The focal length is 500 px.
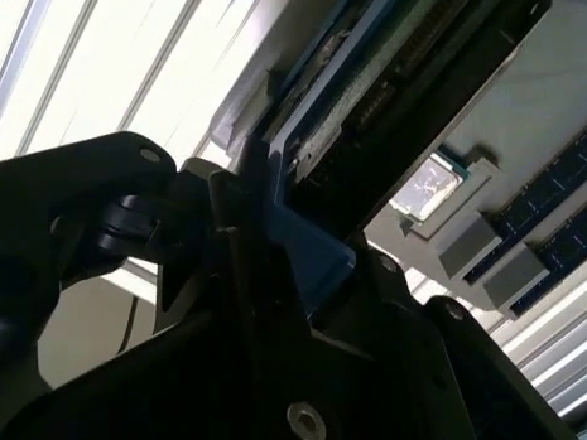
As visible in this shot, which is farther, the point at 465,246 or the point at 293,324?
the point at 465,246

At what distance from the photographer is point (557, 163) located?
0.839ft

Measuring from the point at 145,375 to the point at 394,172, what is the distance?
7.5 cm

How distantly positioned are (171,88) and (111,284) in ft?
0.44

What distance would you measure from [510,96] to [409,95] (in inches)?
5.75

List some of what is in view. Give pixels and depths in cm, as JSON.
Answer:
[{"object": "small square chip", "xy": [431, 184], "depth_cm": 25.2}, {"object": "grey tray", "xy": [580, 37], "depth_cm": 22.7}, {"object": "ribbed metal tabletop", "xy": [57, 10], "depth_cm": 22.2}, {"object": "disk", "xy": [422, 23], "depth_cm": 11.8}]

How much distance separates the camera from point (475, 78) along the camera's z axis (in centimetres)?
11.2

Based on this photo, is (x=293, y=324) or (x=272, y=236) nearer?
(x=293, y=324)

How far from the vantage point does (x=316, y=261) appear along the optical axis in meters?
0.12

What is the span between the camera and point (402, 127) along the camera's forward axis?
4.69 inches

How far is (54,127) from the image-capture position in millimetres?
252

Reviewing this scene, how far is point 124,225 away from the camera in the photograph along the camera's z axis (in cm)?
10.3

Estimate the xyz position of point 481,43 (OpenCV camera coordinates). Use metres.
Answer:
(0.042, -0.040, 0.112)

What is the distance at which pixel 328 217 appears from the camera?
123 millimetres

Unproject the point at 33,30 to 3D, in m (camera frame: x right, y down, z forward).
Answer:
(-0.124, -0.090, 0.227)

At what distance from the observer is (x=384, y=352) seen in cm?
9.0

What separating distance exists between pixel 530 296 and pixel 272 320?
238 mm

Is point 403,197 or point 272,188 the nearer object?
point 272,188
